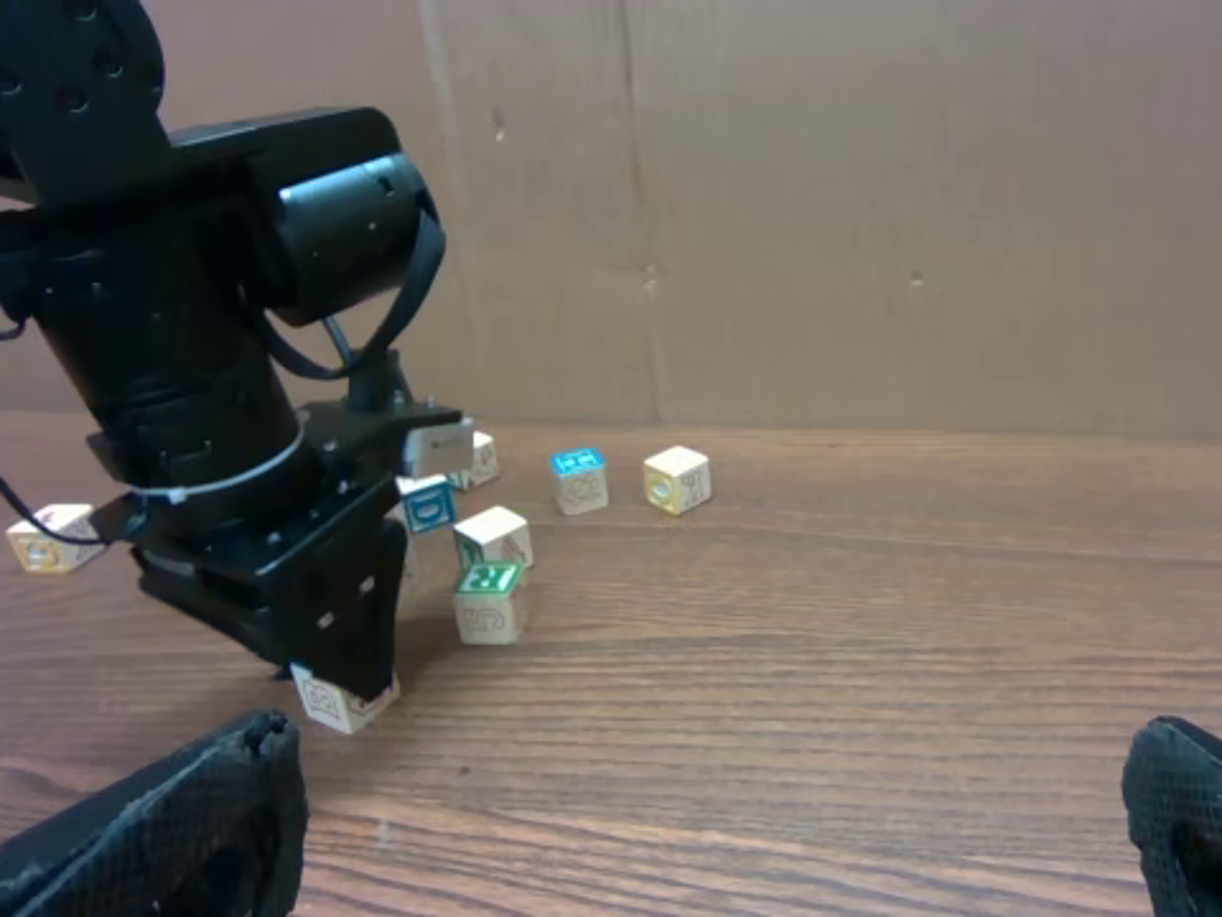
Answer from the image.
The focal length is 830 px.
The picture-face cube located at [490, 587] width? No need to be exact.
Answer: approx. 0.03m
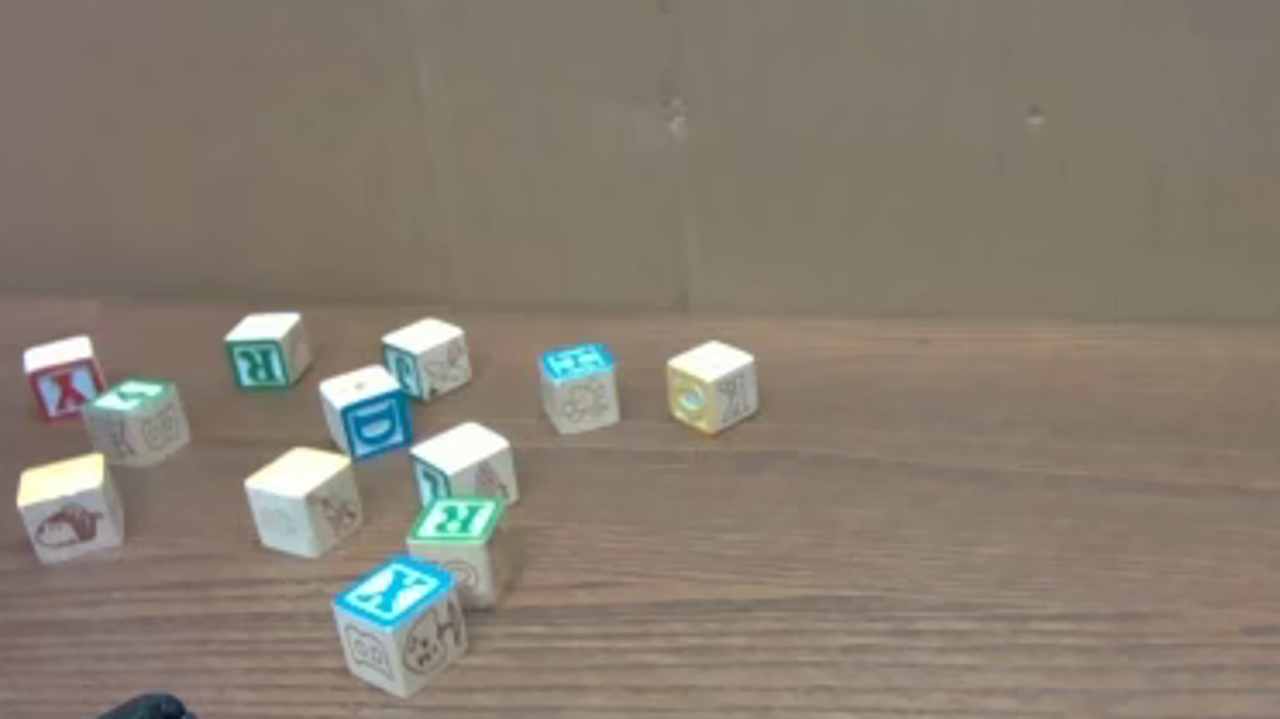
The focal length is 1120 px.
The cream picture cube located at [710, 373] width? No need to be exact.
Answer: approx. 0.04m
